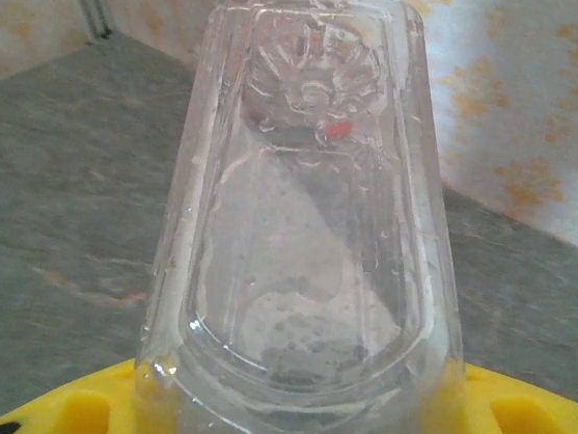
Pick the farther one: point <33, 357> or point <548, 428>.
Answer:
point <33, 357>
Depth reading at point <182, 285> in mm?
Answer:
78
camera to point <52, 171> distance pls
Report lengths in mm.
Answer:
434
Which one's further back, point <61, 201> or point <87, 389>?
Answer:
point <61, 201>
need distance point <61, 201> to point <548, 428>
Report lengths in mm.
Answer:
433
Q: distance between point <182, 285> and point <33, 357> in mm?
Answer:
281
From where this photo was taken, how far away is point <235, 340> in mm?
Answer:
74
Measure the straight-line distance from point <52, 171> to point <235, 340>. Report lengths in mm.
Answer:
438
